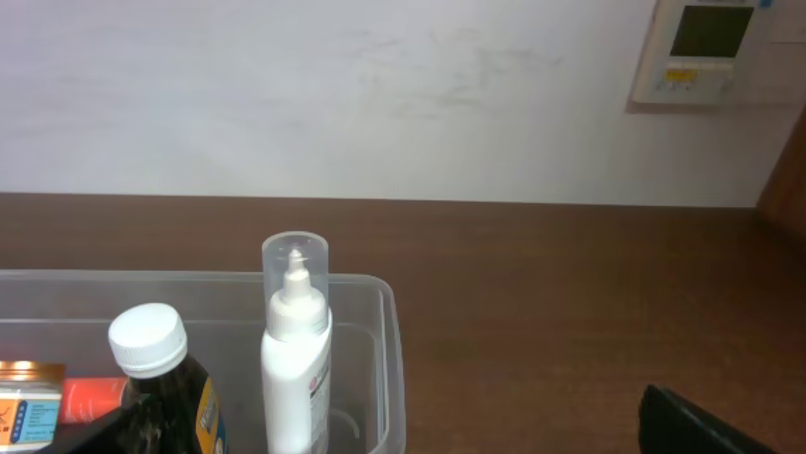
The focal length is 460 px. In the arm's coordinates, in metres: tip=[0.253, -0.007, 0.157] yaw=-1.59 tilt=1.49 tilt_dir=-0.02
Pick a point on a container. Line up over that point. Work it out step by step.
Container: at (35, 316)
Going straight down, the gripper lands: below the image
Error right in the image ~ -0.210 m
Error up in the image ~ 0.154 m
Image right, in the arm's axes = (cos(yaw), sin(yaw)) = (cos(-1.59), sin(-1.59)) = (-0.019, -1.000)
Image up, in the arm's axes = (-sin(yaw), cos(yaw)) = (1.000, -0.019)
Move = error right * image right + error up * image up = -0.210 * (-0.019, -1.000) + 0.154 * (1.000, -0.019) = (0.158, 0.207) m
Goal = tip + move = (0.253, -0.007) + (0.158, 0.207) = (0.411, 0.200) m
Length of the move = sqrt(0.158**2 + 0.207**2) = 0.260 m
Already lined up (within 0.02 m)? 0.260 >= 0.02, so no
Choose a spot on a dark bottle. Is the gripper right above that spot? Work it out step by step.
Dark bottle: at (148, 336)
Going straight down, the gripper lands: below the image
Error right in the image ~ -0.101 m
Error up in the image ~ 0.088 m
Image right, in the arm's axes = (cos(yaw), sin(yaw)) = (cos(-1.59), sin(-1.59)) = (-0.019, -1.000)
Image up, in the arm's axes = (-sin(yaw), cos(yaw)) = (1.000, -0.019)
Move = error right * image right + error up * image up = -0.101 * (-0.019, -1.000) + 0.088 * (1.000, -0.019) = (0.090, 0.099) m
Goal = tip + move = (0.253, -0.007) + (0.090, 0.099) = (0.343, 0.092) m
Length of the move = sqrt(0.090**2 + 0.099**2) = 0.134 m
Lined up (within 0.02 m)? 0.134 >= 0.02, so no
